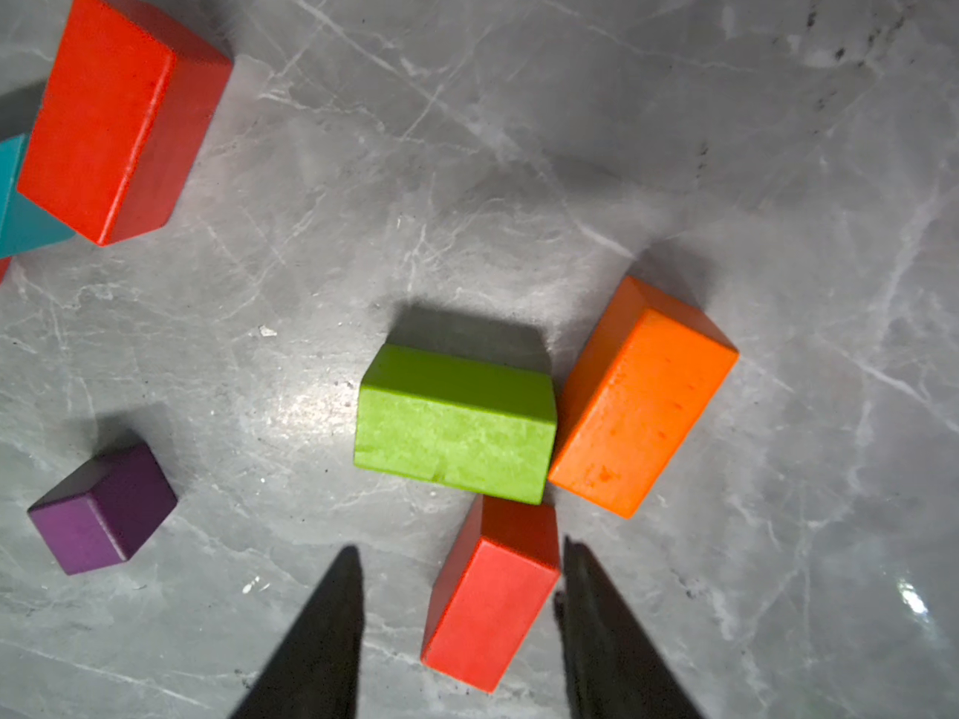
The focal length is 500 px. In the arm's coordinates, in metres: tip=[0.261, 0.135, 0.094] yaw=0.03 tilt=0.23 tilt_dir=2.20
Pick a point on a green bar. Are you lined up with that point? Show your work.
Green bar: pixel (455, 425)
Spot straight below the gripper: (468, 414)
Offset right in the image: about -0.003 m
Offset up in the image: about -0.004 m
Image right, in the arm's axes = (cos(yaw), sin(yaw)) = (cos(0.03), sin(0.03)) = (1.000, 0.030)
Image up, in the arm's axes = (-sin(yaw), cos(yaw)) = (-0.030, 1.000)
Move = offset right * image right + offset up * image up = -0.003 * (1.000, 0.030) + (-0.004) * (-0.030, 1.000) = (-0.003, -0.004) m
Target = tip + move = (0.261, 0.135) + (-0.003, -0.004) = (0.258, 0.131) m
Length of the move = sqrt((-0.003)^2 + (-0.004)^2) = 0.005 m
Lined up (within 0.02 m)? 0.005 < 0.02, so yes
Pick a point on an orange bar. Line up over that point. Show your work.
Orange bar: pixel (640, 395)
Spot straight below the gripper: (468, 414)
Offset right in the image: about 0.050 m
Offset up in the image: about 0.009 m
Image right, in the arm's axes = (cos(yaw), sin(yaw)) = (cos(0.03), sin(0.03)) = (1.000, 0.030)
Image up, in the arm's axes = (-sin(yaw), cos(yaw)) = (-0.030, 1.000)
Move = offset right * image right + offset up * image up = 0.050 * (1.000, 0.030) + 0.009 * (-0.030, 1.000) = (0.050, 0.010) m
Target = tip + move = (0.261, 0.135) + (0.050, 0.010) = (0.311, 0.145) m
Length of the move = sqrt(0.050^2 + 0.010^2) = 0.051 m
Lined up already (within 0.02 m)? 0.051 >= 0.02, so no
